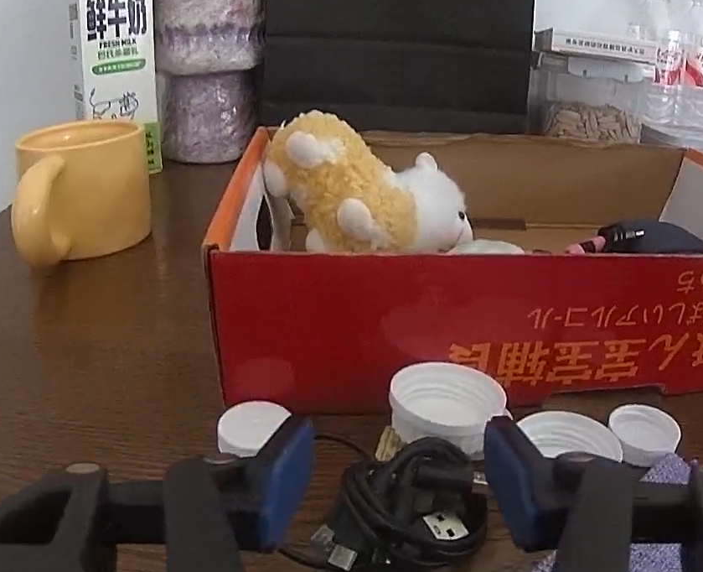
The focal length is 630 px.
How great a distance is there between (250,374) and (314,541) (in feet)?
0.251

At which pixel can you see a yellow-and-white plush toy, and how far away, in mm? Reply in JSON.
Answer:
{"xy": [354, 195], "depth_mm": 335}

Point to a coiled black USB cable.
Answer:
(413, 513)

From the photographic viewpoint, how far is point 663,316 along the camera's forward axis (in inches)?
9.22

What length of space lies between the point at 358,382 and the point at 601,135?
44.8 centimetres

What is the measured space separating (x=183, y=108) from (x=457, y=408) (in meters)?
0.495

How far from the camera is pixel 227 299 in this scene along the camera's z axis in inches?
8.71

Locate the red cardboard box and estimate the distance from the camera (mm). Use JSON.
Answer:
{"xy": [488, 320], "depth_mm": 230}

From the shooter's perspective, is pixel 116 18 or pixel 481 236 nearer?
pixel 481 236

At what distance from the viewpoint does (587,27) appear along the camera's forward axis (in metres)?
0.635

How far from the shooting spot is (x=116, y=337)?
0.303 meters

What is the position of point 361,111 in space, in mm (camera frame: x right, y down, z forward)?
(8, -167, 587)

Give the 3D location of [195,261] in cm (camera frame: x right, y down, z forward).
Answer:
(-9.9, -1.5, 39.1)

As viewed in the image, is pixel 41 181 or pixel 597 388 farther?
pixel 41 181

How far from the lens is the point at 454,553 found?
17.2cm

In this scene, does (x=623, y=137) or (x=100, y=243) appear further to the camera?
(x=623, y=137)

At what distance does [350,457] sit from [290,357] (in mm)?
43

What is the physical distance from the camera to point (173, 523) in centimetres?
8.1

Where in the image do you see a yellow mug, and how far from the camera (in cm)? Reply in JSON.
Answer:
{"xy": [86, 190], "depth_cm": 37.3}

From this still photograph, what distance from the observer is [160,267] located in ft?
1.254

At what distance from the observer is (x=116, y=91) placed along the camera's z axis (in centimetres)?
53.5

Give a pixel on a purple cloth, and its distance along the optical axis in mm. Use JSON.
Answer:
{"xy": [656, 564], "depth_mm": 162}
